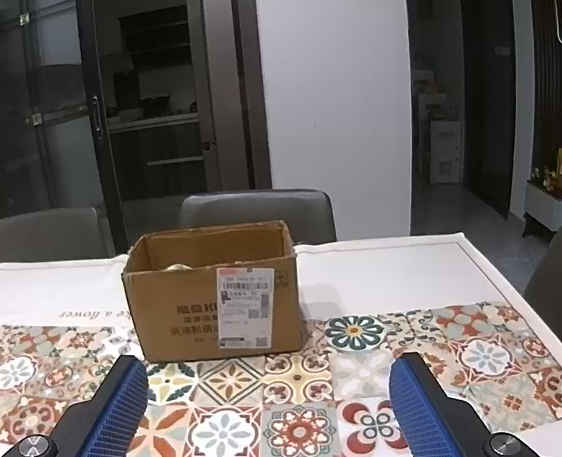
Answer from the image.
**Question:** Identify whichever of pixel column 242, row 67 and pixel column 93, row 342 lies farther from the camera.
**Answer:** Pixel column 242, row 67.

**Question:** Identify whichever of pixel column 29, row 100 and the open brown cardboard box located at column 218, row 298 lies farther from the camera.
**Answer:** Pixel column 29, row 100.

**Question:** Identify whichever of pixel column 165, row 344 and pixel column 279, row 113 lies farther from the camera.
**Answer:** Pixel column 279, row 113.

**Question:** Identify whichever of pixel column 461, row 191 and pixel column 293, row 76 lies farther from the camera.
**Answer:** Pixel column 461, row 191.

